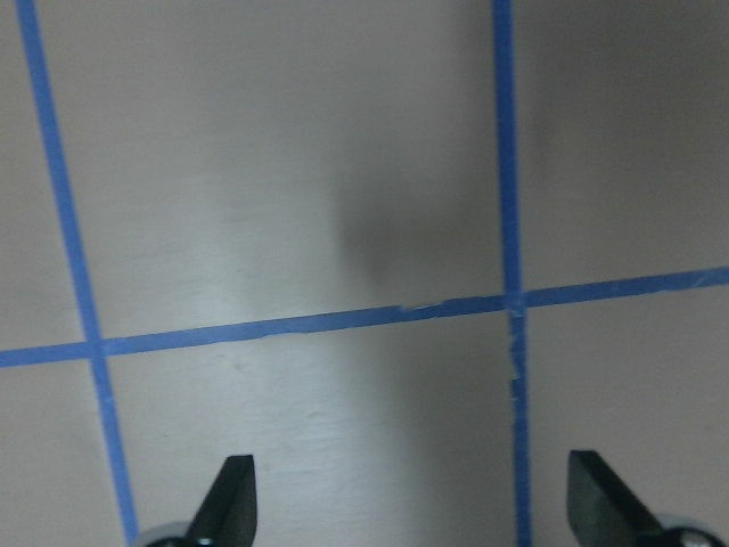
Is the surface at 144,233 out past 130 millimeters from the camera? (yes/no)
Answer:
Yes.
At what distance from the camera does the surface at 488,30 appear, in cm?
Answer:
Approximately 26.9 centimeters.
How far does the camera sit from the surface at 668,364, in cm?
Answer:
Approximately 30.3 centimeters.
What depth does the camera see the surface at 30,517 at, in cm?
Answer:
Approximately 32.5 centimeters.
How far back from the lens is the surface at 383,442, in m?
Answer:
Approximately 0.314 meters.
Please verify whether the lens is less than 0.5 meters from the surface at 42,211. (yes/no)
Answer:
Yes.
